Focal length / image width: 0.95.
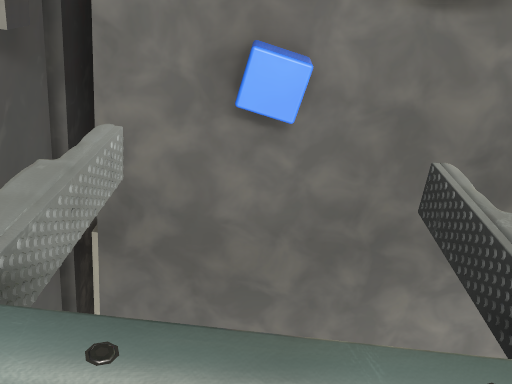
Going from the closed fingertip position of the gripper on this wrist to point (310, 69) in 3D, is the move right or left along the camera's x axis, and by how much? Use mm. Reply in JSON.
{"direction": "right", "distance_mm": 34}

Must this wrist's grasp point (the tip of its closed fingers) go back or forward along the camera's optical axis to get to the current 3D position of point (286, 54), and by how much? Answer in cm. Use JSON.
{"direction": "forward", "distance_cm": 16.9}

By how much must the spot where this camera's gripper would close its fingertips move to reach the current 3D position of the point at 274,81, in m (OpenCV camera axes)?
(0.006, -0.076, 0.169)

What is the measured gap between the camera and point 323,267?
0.492 m

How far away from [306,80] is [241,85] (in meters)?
0.051

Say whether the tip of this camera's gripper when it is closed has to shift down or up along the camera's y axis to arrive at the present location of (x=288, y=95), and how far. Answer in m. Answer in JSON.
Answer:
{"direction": "up", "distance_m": 0.066}

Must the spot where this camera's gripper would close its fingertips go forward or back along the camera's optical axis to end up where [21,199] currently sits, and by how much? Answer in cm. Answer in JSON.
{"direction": "back", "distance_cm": 7.6}

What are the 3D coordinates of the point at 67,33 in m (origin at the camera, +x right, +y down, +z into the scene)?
(-0.180, -0.152, 0.466)

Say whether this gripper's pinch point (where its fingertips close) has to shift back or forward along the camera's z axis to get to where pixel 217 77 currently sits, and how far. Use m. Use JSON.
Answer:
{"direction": "forward", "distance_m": 0.209}

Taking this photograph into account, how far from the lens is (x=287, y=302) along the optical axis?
1.676 feet

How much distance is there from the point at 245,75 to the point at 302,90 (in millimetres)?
46

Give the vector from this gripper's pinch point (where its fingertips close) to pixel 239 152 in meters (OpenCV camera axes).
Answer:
(-0.023, -0.027, 0.236)

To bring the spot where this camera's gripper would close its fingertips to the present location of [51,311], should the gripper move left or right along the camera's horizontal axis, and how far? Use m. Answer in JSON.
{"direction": "left", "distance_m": 0.041}

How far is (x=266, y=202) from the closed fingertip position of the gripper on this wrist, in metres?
0.257

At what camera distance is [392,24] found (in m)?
0.395

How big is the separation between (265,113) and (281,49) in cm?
5.5

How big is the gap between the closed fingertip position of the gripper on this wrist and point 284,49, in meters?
0.221

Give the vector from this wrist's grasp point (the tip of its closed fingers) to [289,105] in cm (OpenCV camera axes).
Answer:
(1.8, -5.9, 17.7)

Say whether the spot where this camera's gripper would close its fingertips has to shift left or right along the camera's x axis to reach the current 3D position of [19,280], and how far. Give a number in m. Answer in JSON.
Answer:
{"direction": "left", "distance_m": 0.067}

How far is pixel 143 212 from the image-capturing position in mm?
472
